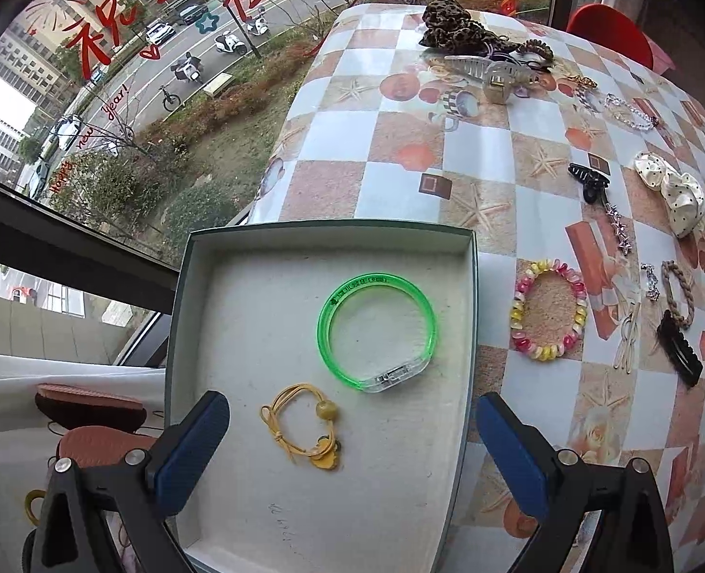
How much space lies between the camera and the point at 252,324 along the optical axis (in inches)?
8.61

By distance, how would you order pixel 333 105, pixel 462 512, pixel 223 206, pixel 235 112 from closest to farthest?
pixel 462 512, pixel 333 105, pixel 223 206, pixel 235 112

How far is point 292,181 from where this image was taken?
0.816 feet

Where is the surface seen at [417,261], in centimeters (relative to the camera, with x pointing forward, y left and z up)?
(20.6, -4.6, 1.8)

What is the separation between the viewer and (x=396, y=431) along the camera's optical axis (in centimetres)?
17.8

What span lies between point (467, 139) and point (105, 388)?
2.373ft

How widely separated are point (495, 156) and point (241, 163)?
1.225 metres

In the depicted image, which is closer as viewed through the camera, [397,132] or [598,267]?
[598,267]

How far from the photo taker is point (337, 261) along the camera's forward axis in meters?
0.218

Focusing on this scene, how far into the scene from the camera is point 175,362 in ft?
0.643

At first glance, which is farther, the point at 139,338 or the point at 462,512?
the point at 139,338

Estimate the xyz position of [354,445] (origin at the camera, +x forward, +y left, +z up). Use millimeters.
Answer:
(180, -1, -106)

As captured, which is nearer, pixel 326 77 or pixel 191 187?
pixel 326 77

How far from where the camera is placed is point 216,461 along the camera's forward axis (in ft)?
0.645

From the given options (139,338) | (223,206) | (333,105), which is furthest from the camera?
(223,206)

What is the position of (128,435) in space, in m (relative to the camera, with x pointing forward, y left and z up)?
(0.334, 0.365, -0.232)

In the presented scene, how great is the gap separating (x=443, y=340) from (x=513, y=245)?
3.56 inches

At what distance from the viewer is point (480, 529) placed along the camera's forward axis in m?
0.147

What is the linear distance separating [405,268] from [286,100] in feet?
4.812

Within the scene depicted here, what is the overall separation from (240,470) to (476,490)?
18.0 cm

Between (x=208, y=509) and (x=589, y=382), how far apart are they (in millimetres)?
333

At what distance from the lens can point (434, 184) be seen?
22.2 centimetres

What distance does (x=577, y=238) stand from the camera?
0.614ft
